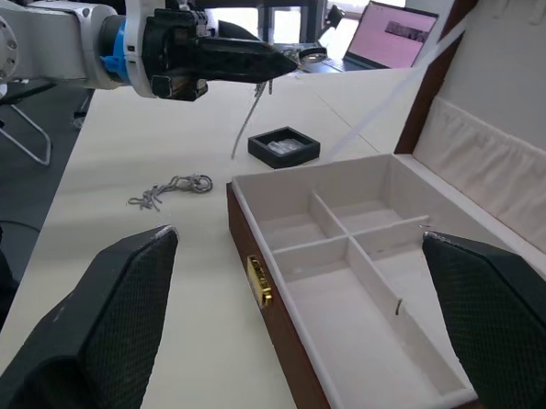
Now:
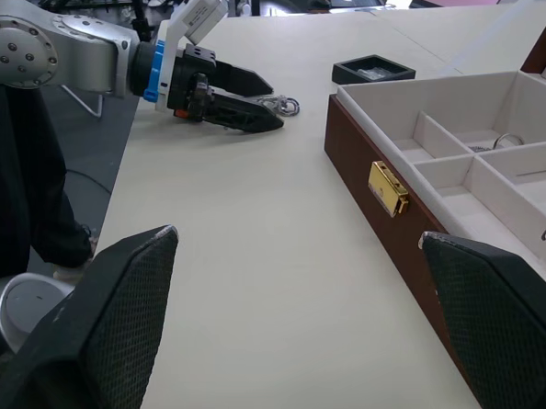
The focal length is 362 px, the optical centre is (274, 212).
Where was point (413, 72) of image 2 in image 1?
[318, 144]
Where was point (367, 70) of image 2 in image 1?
[279, 141]
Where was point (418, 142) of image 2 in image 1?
[313, 216]
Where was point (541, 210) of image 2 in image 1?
[392, 290]
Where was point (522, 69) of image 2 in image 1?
[395, 151]
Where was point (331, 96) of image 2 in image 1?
[228, 184]
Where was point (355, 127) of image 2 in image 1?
[241, 218]
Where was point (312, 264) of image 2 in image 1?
[198, 350]
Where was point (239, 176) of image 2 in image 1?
hidden
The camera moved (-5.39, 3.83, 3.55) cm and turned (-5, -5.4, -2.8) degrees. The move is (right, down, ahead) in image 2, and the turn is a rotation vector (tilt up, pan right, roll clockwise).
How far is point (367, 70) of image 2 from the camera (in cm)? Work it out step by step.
Same point in image 1: (279, 141)
Lens distortion: small
With the camera's turn undone = (279, 141) rotated by (5, 5.4, 2.8) degrees = (318, 108)
Disparity in x = 318 − 367 = -49 px
Pixels from centre = 318 − 274 = 44 px
Depth = (focal length × move right − pixels from centre × move ahead) ÷ disparity = (362 × (-5.39) − 44 × 3.55) ÷ (-49) = (-1951.18 − 156.2) ÷ (-49) = -2107.38 ÷ (-49) = 43.0 cm
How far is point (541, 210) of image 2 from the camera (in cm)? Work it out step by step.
Same point in image 1: (392, 290)
Lens distortion: small
With the camera's turn undone = (392, 290) rotated by (5, 5.4, 2.8) degrees = (426, 266)
Disparity in x = 426 − 541 = -115 px
Pixels from centre = 426 − 274 = 152 px
Depth = (focal length × move right − pixels from centre × move ahead) ÷ disparity = (362 × (-5.39) − 152 × 3.55) ÷ (-115) = (-1951.18 − 539.6) ÷ (-115) = -2490.78 ÷ (-115) = 21.7 cm
